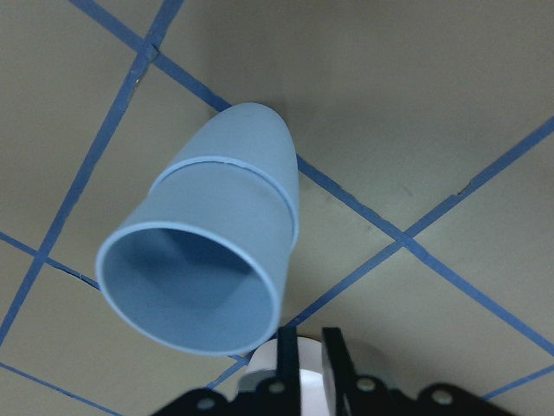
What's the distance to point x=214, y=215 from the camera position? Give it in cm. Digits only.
15.4
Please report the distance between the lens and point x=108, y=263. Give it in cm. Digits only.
16.8
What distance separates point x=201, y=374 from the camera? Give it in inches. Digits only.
18.9
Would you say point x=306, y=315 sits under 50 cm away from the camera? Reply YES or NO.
YES
